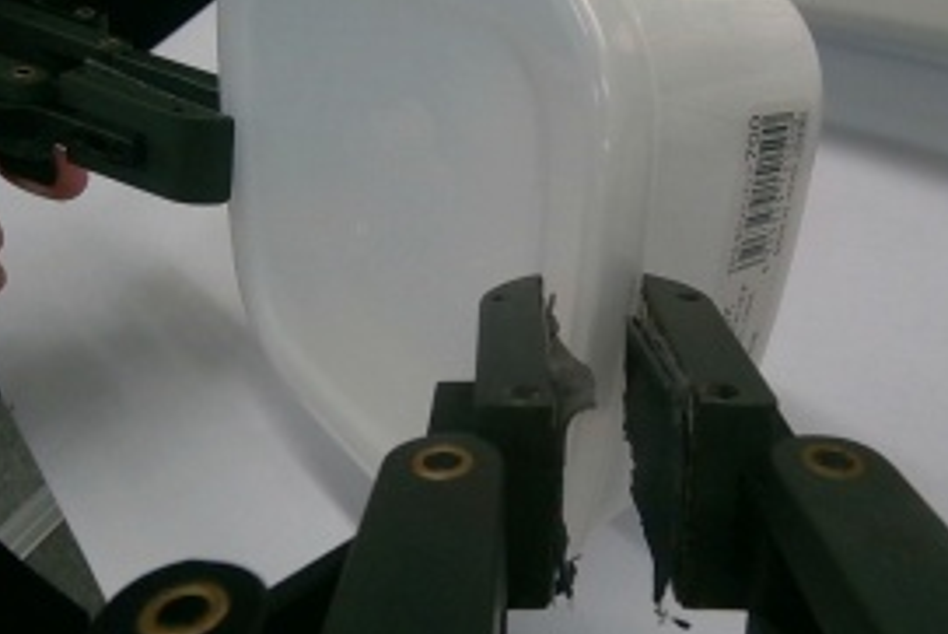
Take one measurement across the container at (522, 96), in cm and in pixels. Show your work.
Actual span ≈ 13.7 cm
Opposite edges: (240, 143), (781, 288)
Span in pixels = sqrt((781 - 240)^2 + (288 - 143)^2) = 560 px
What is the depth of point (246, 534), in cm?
24.1
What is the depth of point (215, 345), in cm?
29.7
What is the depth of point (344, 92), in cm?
16.7
